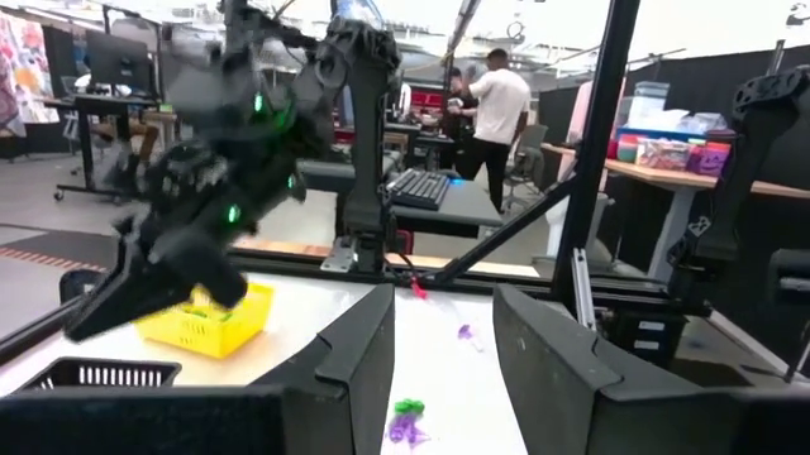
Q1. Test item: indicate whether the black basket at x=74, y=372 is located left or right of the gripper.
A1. Left, no doubt.

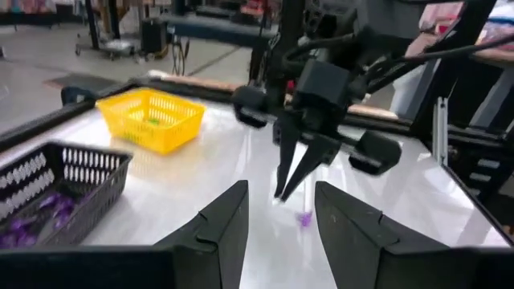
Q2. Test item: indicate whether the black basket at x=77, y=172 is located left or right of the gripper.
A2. Left, no doubt.

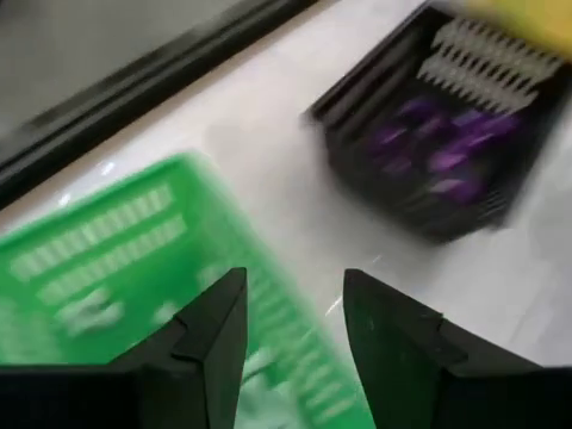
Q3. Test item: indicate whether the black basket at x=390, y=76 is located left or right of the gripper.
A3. Right, no doubt.

